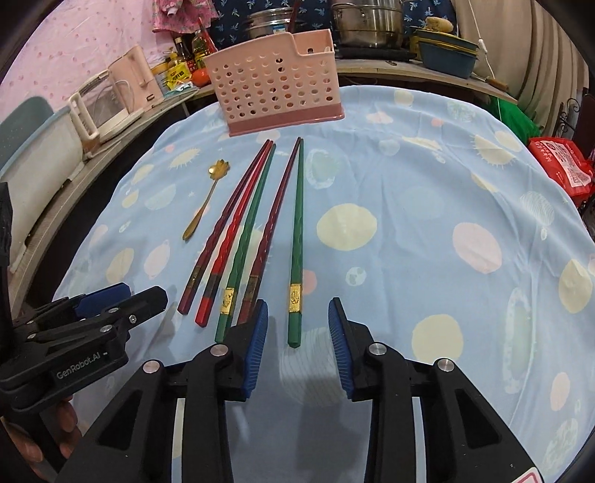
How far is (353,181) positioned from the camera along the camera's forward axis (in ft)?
0.670

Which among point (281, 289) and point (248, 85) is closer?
point (281, 289)

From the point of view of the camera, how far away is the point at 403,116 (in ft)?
0.902

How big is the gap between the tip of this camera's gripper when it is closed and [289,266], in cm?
4.2

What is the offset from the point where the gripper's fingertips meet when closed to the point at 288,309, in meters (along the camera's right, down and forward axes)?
(-0.008, 0.001, 0.013)

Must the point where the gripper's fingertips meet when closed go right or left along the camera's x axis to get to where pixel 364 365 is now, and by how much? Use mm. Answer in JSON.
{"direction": "right", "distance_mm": 22}

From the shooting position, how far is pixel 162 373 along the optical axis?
62 millimetres

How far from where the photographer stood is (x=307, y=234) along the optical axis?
0.177 metres

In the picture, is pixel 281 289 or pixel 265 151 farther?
pixel 265 151

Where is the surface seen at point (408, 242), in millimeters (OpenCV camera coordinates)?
(79, -6, 154)

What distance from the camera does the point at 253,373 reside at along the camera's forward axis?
78 mm

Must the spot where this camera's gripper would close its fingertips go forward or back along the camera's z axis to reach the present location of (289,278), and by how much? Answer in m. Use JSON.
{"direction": "forward", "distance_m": 0.027}

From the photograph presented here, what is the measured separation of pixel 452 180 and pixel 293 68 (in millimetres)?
243

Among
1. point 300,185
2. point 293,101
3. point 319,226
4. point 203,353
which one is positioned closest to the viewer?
point 203,353

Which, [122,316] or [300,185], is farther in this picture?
[300,185]

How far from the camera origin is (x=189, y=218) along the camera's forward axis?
217 mm

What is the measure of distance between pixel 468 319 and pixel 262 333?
12.3 centimetres

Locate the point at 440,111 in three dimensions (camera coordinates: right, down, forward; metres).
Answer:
(0.222, -0.217, 0.261)

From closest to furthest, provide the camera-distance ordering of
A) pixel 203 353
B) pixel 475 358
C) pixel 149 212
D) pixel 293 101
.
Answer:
pixel 203 353 → pixel 475 358 → pixel 149 212 → pixel 293 101

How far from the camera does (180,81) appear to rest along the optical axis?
2.161ft

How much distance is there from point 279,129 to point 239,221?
7.14 inches

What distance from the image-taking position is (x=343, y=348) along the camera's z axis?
85mm

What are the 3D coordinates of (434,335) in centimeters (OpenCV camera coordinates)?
(8.0, 5.0, 11.3)

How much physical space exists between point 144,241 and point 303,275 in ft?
0.605

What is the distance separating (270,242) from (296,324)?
0.071 m

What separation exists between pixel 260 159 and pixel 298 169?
0.057 meters

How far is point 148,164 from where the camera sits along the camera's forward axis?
34.3cm
